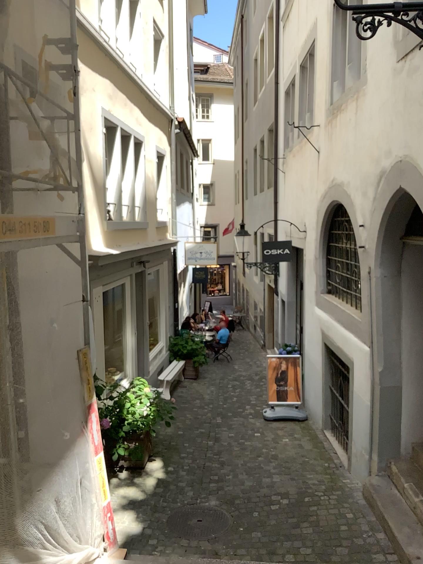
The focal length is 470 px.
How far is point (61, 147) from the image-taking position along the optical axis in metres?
3.22

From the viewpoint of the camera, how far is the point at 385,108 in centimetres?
447

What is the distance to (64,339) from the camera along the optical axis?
3414 millimetres

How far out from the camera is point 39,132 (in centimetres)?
289

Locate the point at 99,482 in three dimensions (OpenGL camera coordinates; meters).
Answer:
(-1.00, -1.79, -4.14)

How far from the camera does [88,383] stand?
404cm

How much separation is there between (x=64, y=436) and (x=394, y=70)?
4169mm

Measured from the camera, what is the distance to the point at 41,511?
2869mm

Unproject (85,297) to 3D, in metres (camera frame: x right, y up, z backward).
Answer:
(-1.08, -0.15, -4.00)

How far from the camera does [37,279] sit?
2861 millimetres

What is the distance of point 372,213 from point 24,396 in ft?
12.1

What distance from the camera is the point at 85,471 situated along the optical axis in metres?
3.74

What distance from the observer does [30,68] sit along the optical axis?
2.80 metres

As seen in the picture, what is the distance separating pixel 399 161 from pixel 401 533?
3397 millimetres

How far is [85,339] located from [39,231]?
140 centimetres

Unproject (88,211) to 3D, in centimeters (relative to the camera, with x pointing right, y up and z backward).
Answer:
(-105, 58, -393)
